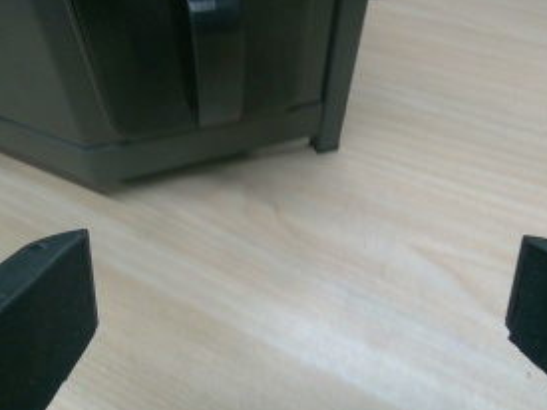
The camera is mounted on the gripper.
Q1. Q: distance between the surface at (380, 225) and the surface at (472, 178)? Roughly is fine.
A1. 66 mm

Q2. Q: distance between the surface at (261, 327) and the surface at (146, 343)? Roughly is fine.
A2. 45 mm

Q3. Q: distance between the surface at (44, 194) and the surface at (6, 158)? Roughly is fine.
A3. 41 mm

